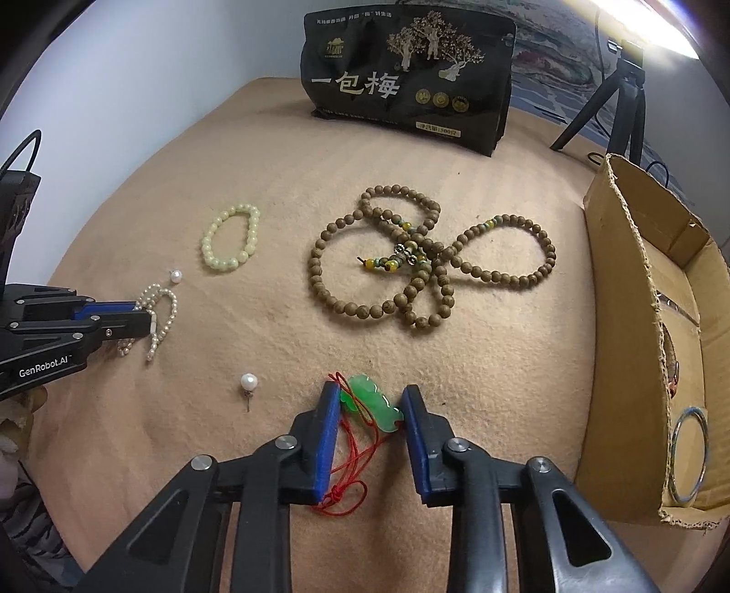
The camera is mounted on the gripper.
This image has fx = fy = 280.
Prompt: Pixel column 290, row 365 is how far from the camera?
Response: Roughly 13.6 cm.

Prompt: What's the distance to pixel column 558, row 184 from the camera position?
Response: Roughly 20.7 cm.

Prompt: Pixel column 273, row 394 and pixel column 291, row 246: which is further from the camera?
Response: Pixel column 291, row 246.

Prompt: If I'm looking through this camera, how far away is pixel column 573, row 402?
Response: Roughly 11.5 cm.

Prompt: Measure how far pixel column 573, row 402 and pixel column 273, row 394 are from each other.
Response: Roughly 15.7 cm.

